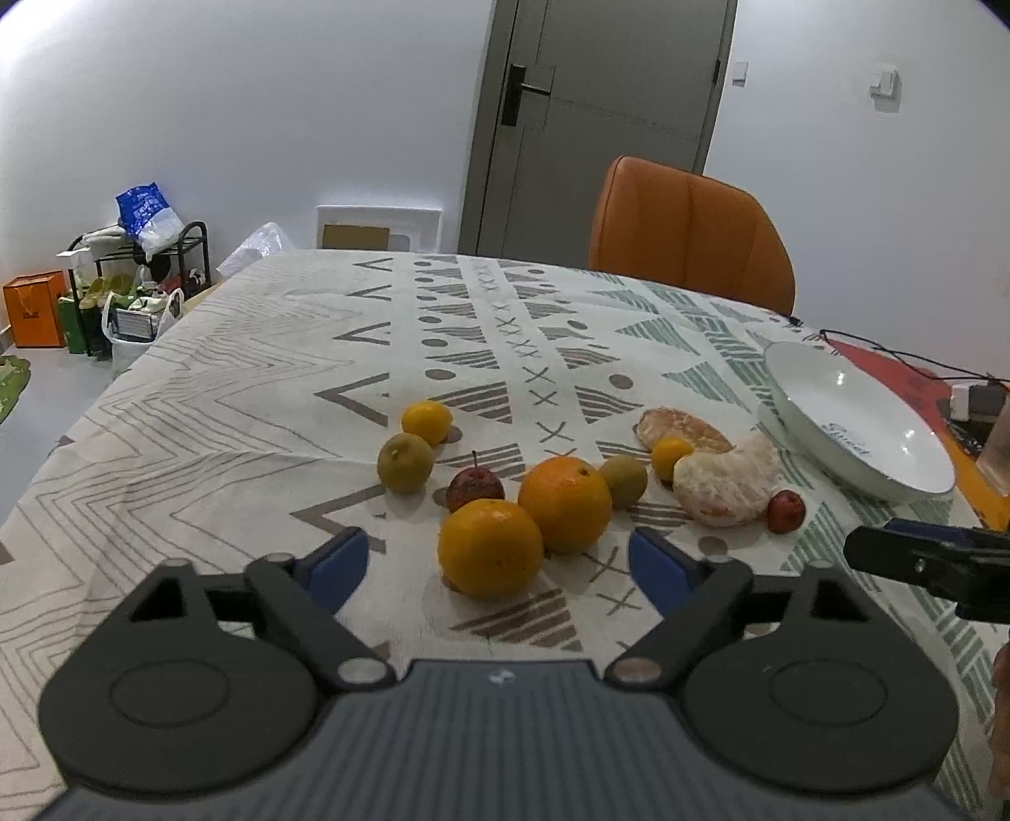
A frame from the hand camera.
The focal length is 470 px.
To reach the orange at column 566, row 497, the small greenish-brown fruit at column 404, row 463 would have to move horizontally in the image, toward the right.
Horizontal move in the image needed to bring the plate at column 850, row 420 to the orange at column 566, row 497: left.
Taking the plate at column 850, row 420 as reference, the small yellow citrus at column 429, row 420 appears on the left side in the photo.
versus the small greenish-brown fruit at column 404, row 463, the plate at column 850, row 420 in camera depth: farther
